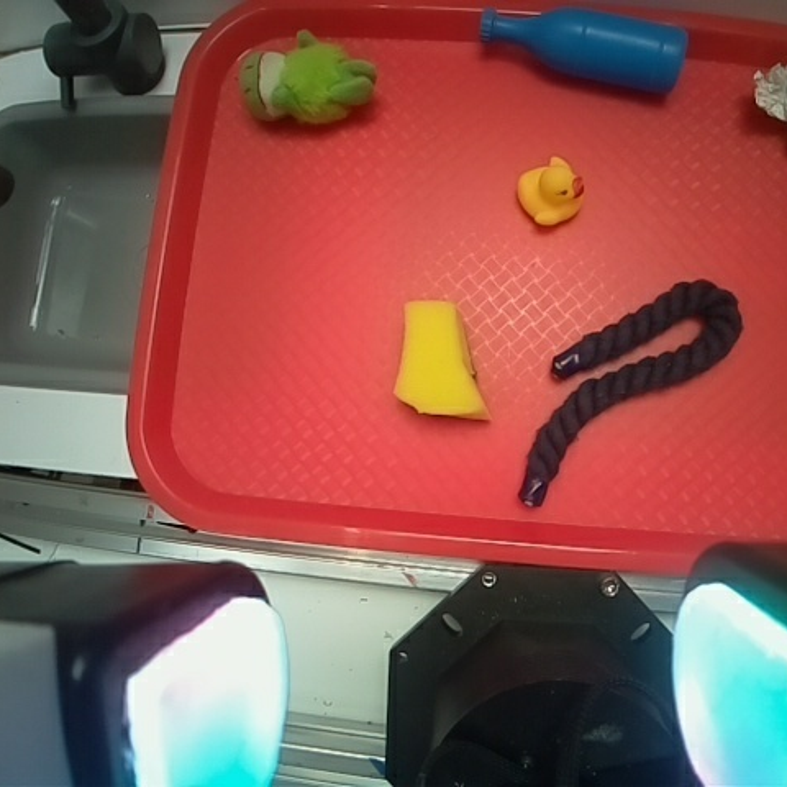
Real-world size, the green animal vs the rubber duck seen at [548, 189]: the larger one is the green animal.
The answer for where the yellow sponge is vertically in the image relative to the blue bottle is down.
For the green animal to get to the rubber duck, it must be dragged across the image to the right.
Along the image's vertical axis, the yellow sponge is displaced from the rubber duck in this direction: down.
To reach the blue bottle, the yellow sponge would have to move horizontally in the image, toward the right.
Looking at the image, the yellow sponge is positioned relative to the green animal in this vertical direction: down.
